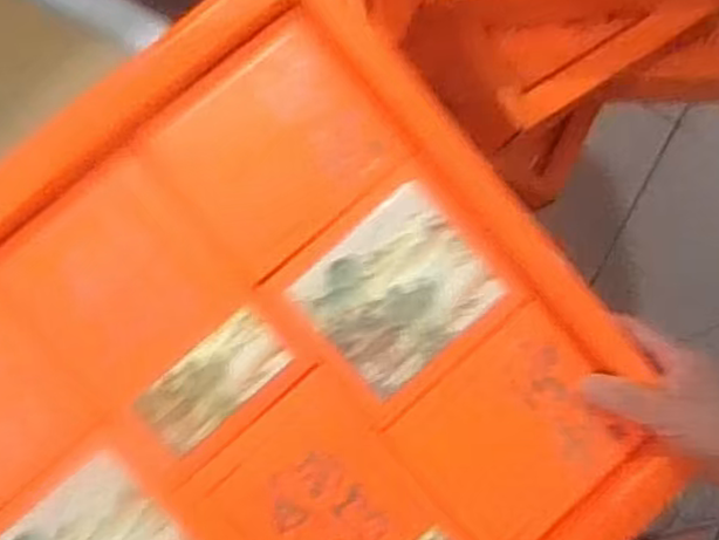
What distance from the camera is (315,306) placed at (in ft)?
1.55

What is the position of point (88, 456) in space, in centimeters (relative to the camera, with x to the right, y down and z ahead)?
(-15.4, 10.6, 42.5)

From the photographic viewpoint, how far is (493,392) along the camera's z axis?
0.49 meters

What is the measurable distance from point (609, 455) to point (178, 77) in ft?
1.12

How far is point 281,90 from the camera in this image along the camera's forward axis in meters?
0.49

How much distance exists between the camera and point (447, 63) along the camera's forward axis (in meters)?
0.74

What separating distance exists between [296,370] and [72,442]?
5.35 inches

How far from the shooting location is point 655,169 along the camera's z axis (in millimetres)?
1563

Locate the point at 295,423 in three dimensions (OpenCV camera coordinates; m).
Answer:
(-0.038, 0.091, 0.454)

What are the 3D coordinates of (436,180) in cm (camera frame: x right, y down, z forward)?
(4.3, -4.9, 50.1)

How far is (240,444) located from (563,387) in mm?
201

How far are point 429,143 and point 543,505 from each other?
0.23m

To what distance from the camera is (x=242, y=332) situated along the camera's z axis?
0.46 meters

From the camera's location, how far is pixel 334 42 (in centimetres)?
49.3

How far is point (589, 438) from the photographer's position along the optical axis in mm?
495

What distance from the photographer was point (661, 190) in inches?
61.72

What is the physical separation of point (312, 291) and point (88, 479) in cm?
17.0
